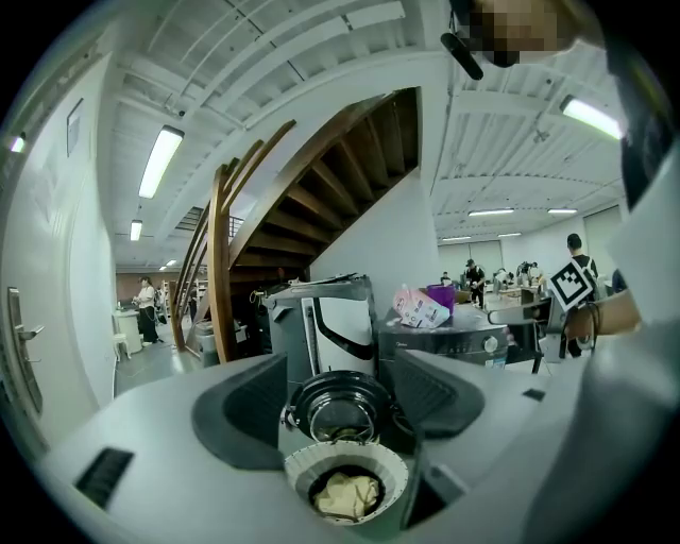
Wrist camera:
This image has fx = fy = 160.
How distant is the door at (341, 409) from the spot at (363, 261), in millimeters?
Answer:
1734
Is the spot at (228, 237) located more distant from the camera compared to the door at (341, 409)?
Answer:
Yes
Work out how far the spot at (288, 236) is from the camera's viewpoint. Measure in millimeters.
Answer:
1713
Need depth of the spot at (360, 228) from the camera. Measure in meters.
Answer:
2.081
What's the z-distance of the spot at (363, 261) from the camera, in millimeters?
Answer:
2095
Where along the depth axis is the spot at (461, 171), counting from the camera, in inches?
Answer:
73.6
